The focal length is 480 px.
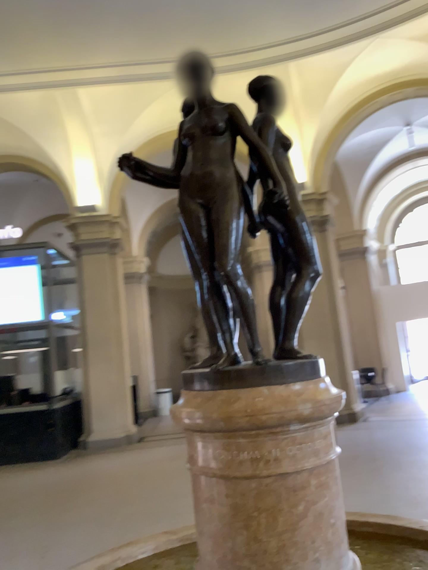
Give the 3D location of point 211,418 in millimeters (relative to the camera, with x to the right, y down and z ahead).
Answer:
(-8, 366, 1295)

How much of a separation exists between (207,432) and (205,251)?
1.70ft

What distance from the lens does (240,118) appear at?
147 cm

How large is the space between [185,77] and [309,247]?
65cm

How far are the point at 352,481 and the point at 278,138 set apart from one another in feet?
6.94

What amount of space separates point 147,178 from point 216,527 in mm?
1056

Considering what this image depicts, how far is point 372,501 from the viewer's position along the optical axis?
7.73 ft

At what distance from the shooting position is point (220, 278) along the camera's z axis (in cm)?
138

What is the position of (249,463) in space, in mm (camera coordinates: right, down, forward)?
(93, 480, 1278)

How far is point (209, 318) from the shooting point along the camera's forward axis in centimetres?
153

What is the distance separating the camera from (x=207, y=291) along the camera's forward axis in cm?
151

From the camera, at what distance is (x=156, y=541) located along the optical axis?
2230 millimetres

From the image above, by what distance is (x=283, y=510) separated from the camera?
1.25 metres

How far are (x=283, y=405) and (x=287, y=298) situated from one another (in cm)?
38

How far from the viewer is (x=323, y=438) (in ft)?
4.44

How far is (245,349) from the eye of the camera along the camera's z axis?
4.53ft

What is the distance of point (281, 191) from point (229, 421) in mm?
720

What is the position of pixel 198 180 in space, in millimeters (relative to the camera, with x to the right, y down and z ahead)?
(-49, -306, 1423)
